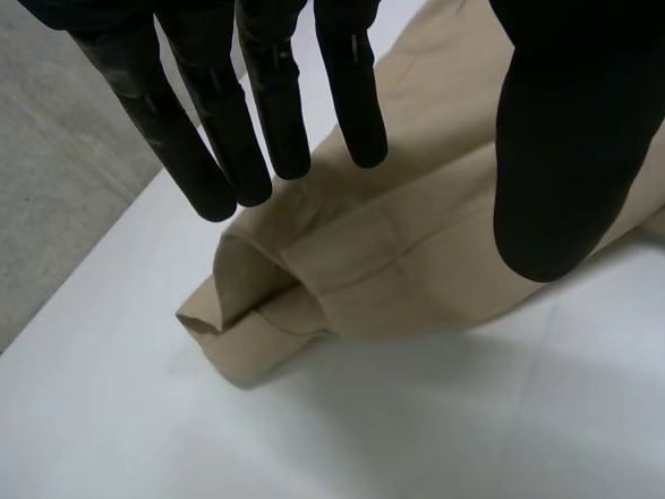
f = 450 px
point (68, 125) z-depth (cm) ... 53.2
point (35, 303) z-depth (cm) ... 52.3
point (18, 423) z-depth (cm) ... 36.0
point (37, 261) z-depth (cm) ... 52.1
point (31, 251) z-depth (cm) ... 51.6
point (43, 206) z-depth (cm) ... 52.1
